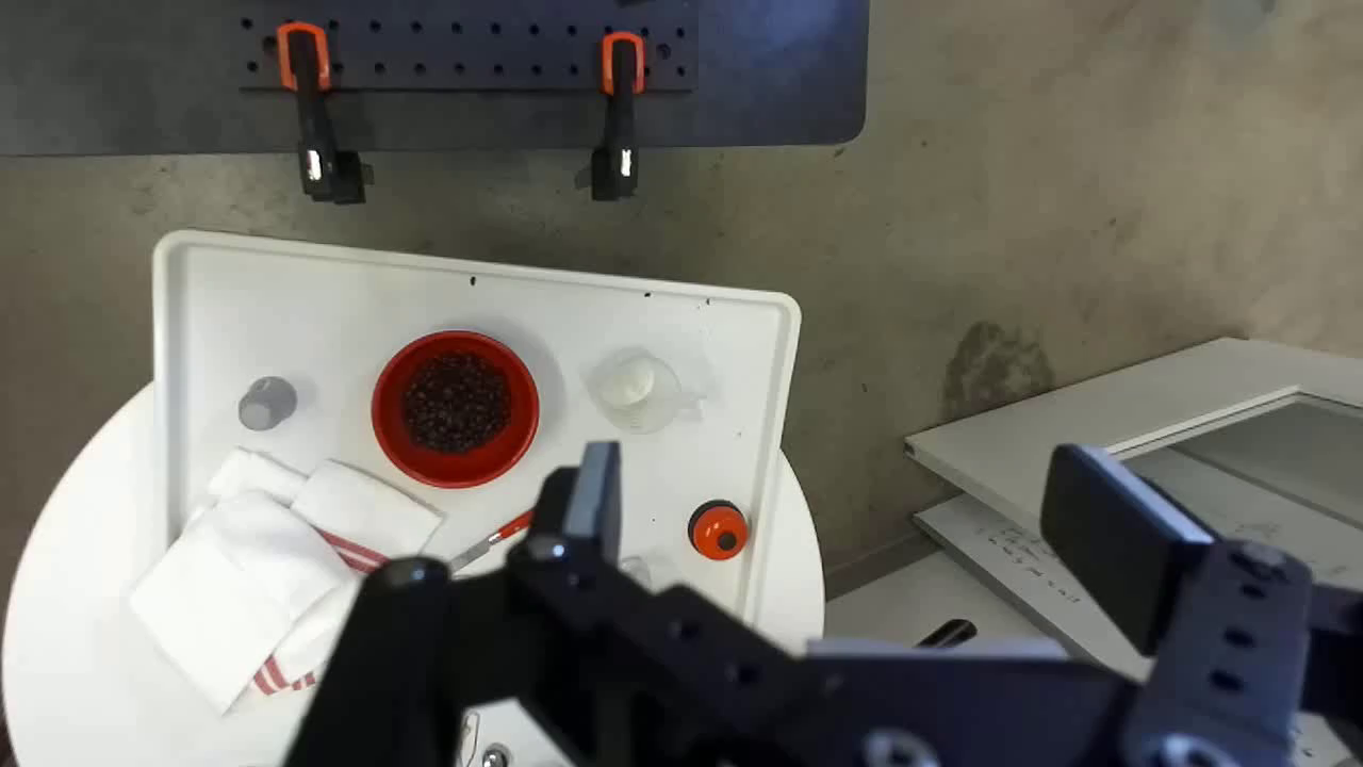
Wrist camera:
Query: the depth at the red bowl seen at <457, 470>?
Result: approximately 83.2cm
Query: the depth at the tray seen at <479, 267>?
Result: approximately 81.4cm
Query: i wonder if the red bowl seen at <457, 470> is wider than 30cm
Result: no
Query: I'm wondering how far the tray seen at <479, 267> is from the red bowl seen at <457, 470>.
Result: approximately 21.6cm
